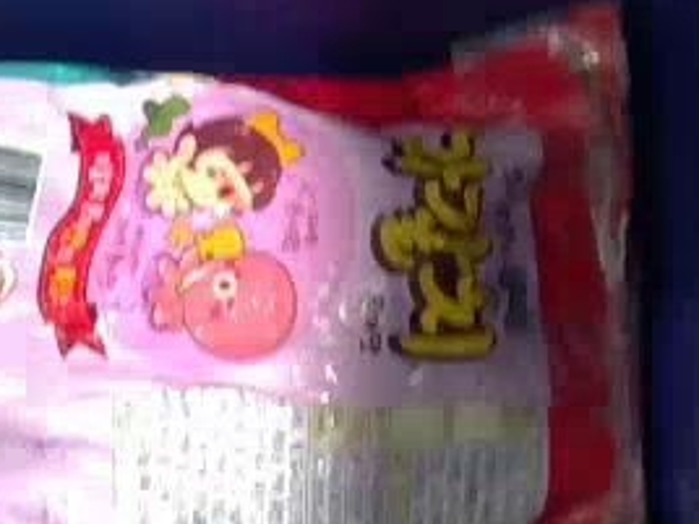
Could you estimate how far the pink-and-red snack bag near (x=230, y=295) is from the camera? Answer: 24.9 cm.
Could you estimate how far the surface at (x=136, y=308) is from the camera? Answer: 24.7 cm.
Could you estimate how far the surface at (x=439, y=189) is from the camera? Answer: 26.0 cm.
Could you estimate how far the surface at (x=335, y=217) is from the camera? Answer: 25.5 cm.
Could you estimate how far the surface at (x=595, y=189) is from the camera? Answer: 27.0 cm.
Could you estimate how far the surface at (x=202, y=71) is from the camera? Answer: 30.6 cm.
